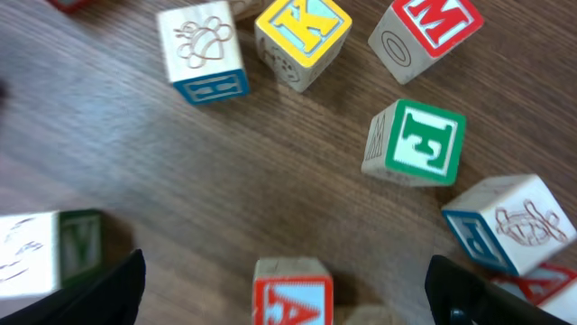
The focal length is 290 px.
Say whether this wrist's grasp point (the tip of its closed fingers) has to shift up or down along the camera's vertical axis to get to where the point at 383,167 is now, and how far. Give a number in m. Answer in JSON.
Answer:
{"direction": "up", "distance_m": 0.032}

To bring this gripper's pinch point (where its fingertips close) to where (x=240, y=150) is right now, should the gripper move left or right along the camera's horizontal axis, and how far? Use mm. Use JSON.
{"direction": "left", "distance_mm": 22}

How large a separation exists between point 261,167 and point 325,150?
0.033m

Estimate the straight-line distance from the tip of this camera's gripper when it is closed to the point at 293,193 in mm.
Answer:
53

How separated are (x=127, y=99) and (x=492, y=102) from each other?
0.189 metres

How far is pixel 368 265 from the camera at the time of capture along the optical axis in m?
0.142

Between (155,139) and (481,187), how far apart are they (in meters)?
0.161

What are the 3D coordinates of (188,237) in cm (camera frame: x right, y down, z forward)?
(-4.6, 3.6, 13.9)

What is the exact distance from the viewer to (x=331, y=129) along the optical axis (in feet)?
0.486

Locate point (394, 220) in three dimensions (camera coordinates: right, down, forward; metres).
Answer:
(0.054, 0.029, 0.145)

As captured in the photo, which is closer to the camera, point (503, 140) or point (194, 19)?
point (194, 19)

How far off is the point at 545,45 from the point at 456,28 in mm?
81

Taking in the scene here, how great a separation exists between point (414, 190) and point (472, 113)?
0.174 feet

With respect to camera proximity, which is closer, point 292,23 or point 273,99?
point 292,23

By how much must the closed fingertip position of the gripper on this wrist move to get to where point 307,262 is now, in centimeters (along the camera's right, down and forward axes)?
(1.0, 1.1, 3.9)

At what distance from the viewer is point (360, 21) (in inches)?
6.12

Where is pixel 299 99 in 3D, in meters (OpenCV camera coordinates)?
(0.007, -0.031, 0.149)

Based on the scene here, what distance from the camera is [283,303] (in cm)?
10.8

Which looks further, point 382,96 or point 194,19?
point 382,96

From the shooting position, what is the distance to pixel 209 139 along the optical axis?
0.473 feet

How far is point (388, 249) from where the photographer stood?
0.470 feet

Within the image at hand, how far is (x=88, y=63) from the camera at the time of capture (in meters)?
0.145

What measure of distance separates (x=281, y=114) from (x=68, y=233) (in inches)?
4.09

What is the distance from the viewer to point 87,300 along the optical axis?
2.69 inches

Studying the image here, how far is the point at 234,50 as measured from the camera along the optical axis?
117 mm
